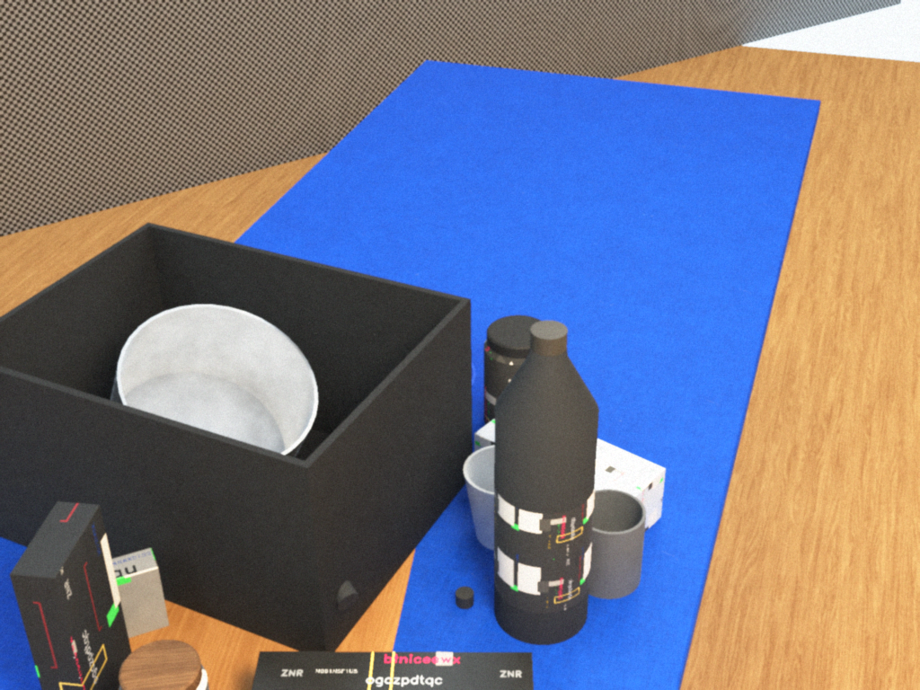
### Estimate depth: the box at (72,602). In cm, please. A rough figure will do.
Approximately 98 centimeters

### depth from camera for the mug at (616,548)
In cm, please. A rough figure will do.
Approximately 114 centimeters

### How far from the camera would you say the bottle at (544,493) is, in cm? A rough figure will do.
Approximately 103 centimeters

### How far off is the cap at (464,597) from whoever took this picture, in cm? A rough figure will do.
Approximately 116 centimeters

### closer one? the point at (632,492) / the point at (66,504)
The point at (66,504)

